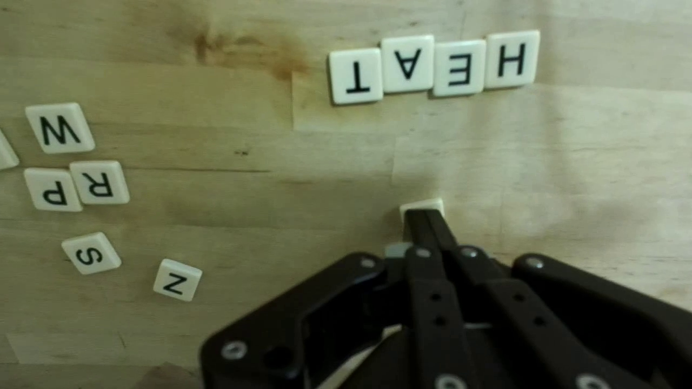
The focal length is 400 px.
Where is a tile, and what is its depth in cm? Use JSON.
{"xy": [56, 119], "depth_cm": 14.9}
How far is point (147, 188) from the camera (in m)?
0.168
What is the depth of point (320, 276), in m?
0.113
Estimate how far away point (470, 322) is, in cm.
10.9
